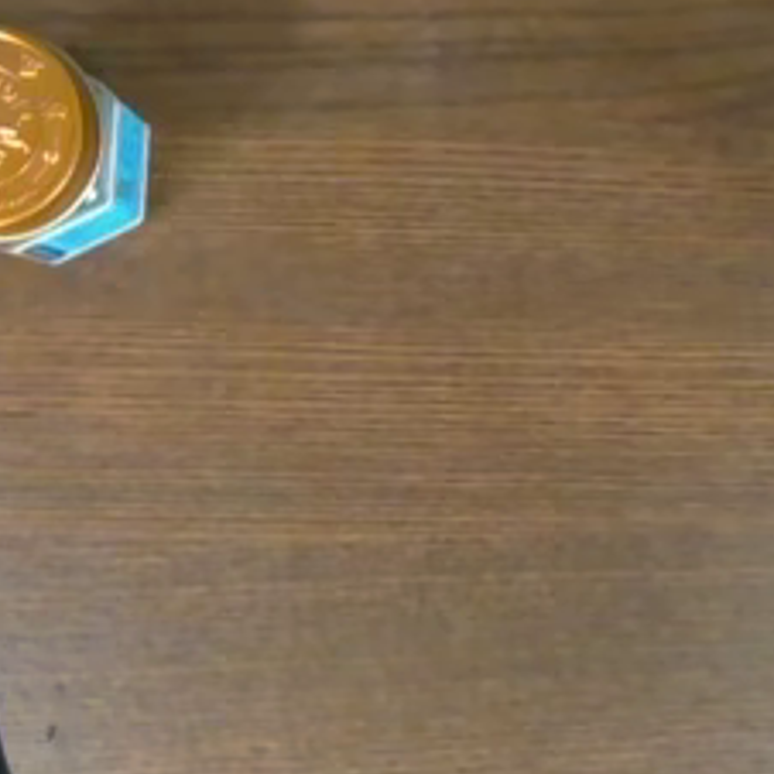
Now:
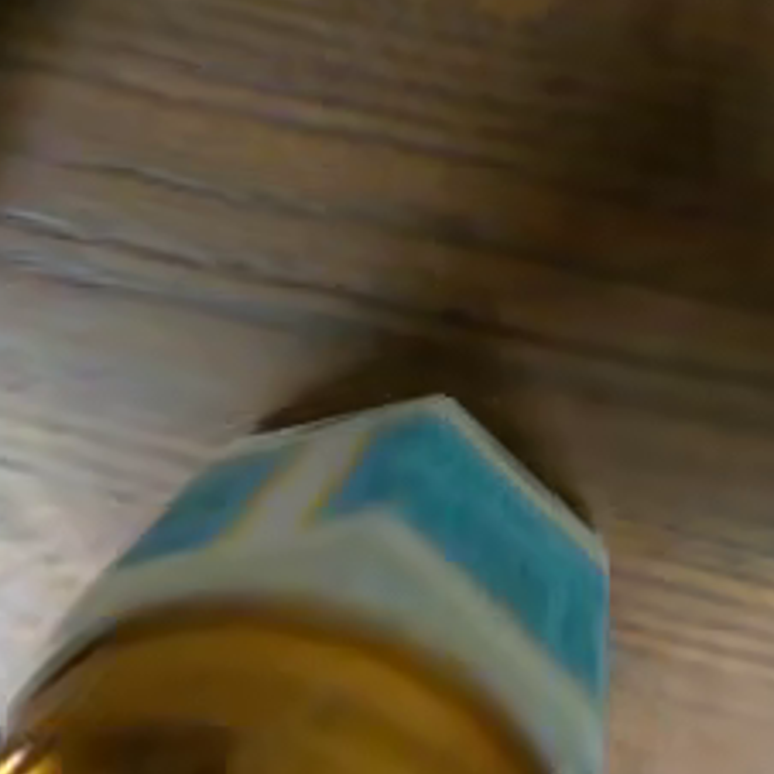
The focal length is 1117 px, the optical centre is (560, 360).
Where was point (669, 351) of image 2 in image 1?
[162, 40]
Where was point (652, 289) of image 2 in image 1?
[149, 17]
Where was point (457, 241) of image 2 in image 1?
[67, 14]
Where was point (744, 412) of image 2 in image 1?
[198, 59]
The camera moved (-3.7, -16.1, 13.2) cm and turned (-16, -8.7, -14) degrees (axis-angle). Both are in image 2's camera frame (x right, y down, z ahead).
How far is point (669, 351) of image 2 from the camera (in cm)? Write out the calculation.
In image 1: (162, 40)
Lens distortion: small
Without the rotation = (162, 40) rotated by (16, 8.7, 14) degrees = (439, -394)
Shift in y = -394 - 351 = -745 px
Pixels from centre = -394 - 360 = -754 px
Depth = (focal length × move down - pixels from centre × move ahead) / shift = (1117 × (-16.1) - (-754) × 13.2) / (-745) = (-17983.7 - (-9952.8)) / (-745) = -8030.9 / (-745) = 10.8 cm
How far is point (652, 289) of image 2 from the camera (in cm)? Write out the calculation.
In image 1: (149, 17)
Lens distortion: small
Without the rotation = (149, 17) rotated by (16, 8.7, 14) degrees = (430, -425)
Shift in y = -425 - 289 = -714 px
Pixels from centre = -425 - 360 = -785 px
Depth = (focal length × move down - pixels from centre × move ahead) / shift = (1117 × (-16.1) - (-785) × 13.2) / (-714) = (-17983.7 - (-10362)) / (-714) = -7621.7 / (-714) = 10.7 cm
